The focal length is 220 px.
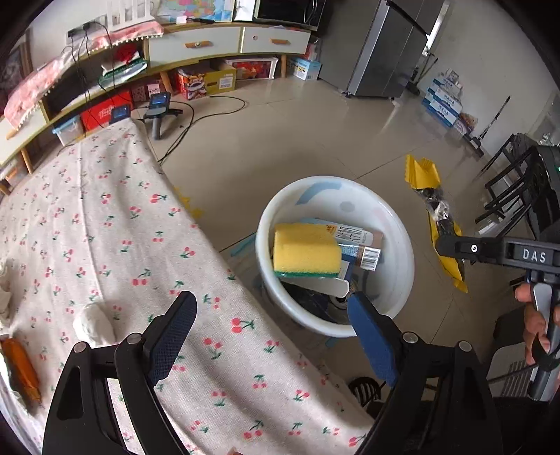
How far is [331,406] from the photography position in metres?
0.14

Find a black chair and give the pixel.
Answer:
(515, 189)

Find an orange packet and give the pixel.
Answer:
(21, 371)

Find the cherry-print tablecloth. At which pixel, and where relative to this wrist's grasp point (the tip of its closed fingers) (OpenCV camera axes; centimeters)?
[122, 228], offset (-16.2, -4.3, 5.9)

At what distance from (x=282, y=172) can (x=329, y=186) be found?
0.48 m

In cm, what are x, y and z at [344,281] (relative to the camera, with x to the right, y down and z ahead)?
(8.0, 5.2, 22.9)

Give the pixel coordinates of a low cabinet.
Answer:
[209, 46]

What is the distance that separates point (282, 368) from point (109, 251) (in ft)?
0.66

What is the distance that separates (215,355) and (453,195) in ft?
4.76

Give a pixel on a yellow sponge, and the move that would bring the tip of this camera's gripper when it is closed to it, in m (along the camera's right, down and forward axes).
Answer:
[304, 248], offset (0.030, -0.022, 0.075)

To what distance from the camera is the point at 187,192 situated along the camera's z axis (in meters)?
0.62

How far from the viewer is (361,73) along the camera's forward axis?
1084mm

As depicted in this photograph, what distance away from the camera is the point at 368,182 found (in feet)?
2.58

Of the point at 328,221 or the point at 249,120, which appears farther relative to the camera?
the point at 249,120

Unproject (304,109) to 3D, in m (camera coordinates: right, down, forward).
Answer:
(0.166, -0.686, 1.008)

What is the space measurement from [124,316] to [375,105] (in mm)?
1888

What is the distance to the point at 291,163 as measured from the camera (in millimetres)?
749

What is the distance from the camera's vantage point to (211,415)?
12.3 centimetres

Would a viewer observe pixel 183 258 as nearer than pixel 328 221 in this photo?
Yes

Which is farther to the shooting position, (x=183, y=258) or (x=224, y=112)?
(x=224, y=112)

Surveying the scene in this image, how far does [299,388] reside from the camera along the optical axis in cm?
14.9

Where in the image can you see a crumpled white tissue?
(93, 323)

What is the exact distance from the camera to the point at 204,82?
86.2 centimetres
